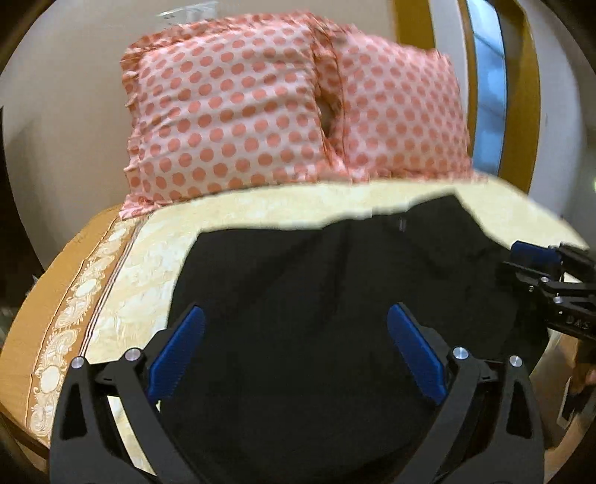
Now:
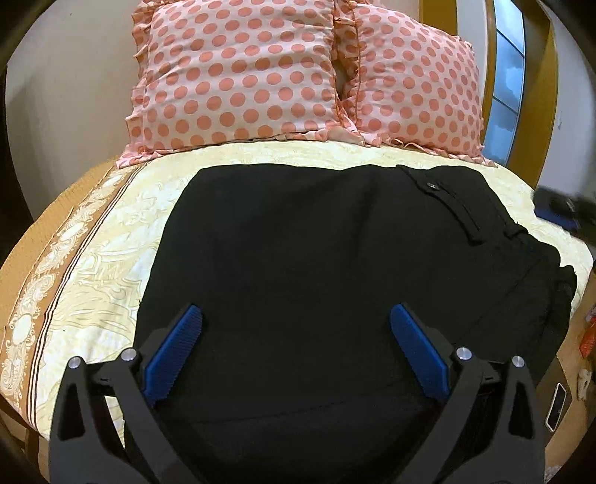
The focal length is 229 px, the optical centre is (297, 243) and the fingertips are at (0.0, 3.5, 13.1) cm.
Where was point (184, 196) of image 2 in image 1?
[188, 259]
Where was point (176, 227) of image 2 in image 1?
[184, 288]
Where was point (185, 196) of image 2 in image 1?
[189, 259]
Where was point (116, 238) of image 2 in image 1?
[131, 299]
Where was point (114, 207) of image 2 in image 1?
[124, 265]
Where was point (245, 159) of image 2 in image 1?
[241, 212]
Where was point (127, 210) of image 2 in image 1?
[137, 270]
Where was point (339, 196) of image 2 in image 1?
[321, 253]
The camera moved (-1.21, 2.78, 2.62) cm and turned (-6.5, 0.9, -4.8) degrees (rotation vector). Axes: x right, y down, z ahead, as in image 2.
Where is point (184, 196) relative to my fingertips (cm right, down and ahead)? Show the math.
Same point in image 1: (188, 259)
Lens distortion: too large to triangulate
Depth by eye: about 16.7 cm
Right of the camera: about -9.2 cm
Down from the camera: about -3.8 cm
Offset = (right, down, depth) - fingertips = (-9.2, -3.8, 16.7) - (0.0, 3.5, 13.1) = (-9.2, -7.3, 3.6) cm
Between the fingers? no
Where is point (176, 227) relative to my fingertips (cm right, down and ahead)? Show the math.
Same point in image 1: (184, 288)
Lens distortion: too large to triangulate
Depth by eye: about 14.2 cm
Right of the camera: about -8.4 cm
Down from the camera: about -1.1 cm
Offset = (right, down, depth) - fingertips = (-8.4, -1.1, 14.2) - (0.0, 3.5, 13.1) = (-8.4, -4.6, 1.1) cm
Between the fingers? no
